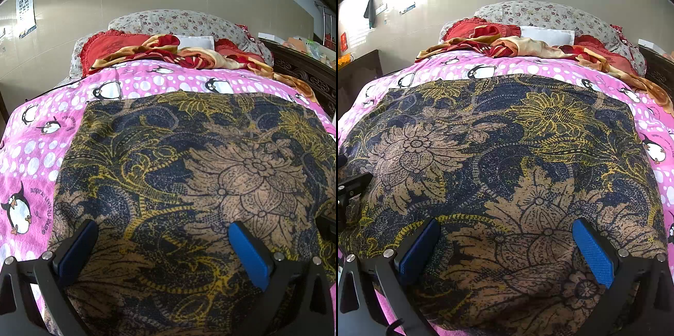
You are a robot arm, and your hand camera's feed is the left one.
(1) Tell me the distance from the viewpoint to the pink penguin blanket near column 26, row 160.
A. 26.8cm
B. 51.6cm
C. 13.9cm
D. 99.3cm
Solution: C.
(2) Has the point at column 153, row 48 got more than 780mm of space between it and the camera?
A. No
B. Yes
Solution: A.
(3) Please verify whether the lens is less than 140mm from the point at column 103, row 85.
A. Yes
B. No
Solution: B.
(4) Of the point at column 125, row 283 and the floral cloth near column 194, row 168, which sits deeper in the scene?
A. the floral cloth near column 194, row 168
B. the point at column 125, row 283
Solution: A.
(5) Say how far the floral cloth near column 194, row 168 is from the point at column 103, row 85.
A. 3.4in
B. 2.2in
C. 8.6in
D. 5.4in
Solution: C.
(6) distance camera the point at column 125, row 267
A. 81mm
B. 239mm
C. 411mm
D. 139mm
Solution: A.
